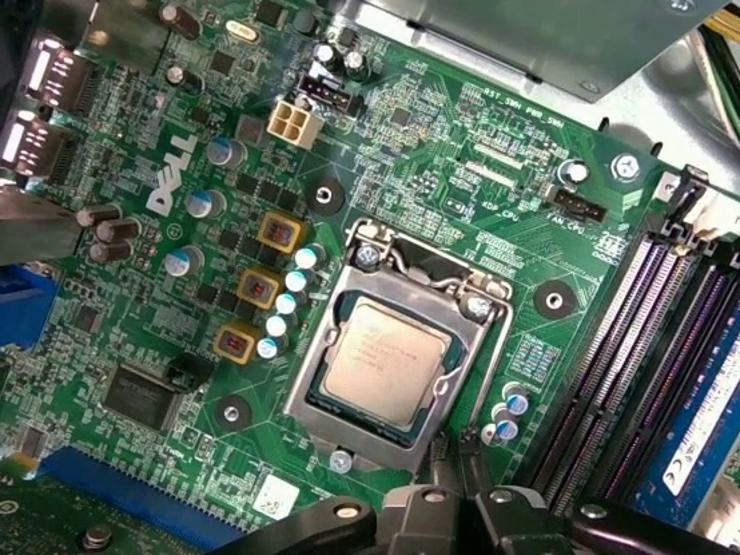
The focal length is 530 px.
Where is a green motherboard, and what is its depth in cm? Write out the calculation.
Location: (446, 158)
Edges: (205, 512), (408, 49)
Apparent size = √((408 − 205)² + (512 − 49)²) = 506 px
True size ≈ 15.9 cm
Depth = focal length × true size / apparent size = 530 × 15.9 / 506 = 16.7 cm
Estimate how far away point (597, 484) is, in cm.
15.6
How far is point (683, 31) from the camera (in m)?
0.094
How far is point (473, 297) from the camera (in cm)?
15.7
